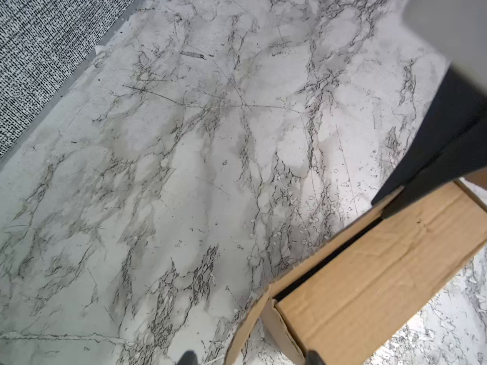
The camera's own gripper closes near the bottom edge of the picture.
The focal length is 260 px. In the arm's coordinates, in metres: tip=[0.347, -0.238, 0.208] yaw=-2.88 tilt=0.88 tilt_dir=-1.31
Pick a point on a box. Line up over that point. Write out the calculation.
Box: pixel (336, 306)
Where the gripper would land: (246, 345)
Error right in the image ≈ 0.049 m
Error up in the image ≈ 0.022 m
Image right, in the arm's axes = (cos(yaw), sin(yaw)) = (cos(-2.88), sin(-2.88)) = (-0.966, -0.259)
Image up, in the arm's axes = (-sin(yaw), cos(yaw)) = (0.259, -0.966)
Move = error right × image right + error up × image up = 0.049 × (-0.966, -0.259) + 0.022 × (0.259, -0.966) = (-0.042, -0.034) m
Goal = tip + move = (0.347, -0.238) + (-0.042, -0.034) = (0.305, -0.272) m
Distance to move = √((-0.042)² + (-0.034)²) = 0.054 m
Already lined up (within 0.02 m)? 0.054 ≥ 0.02, so no
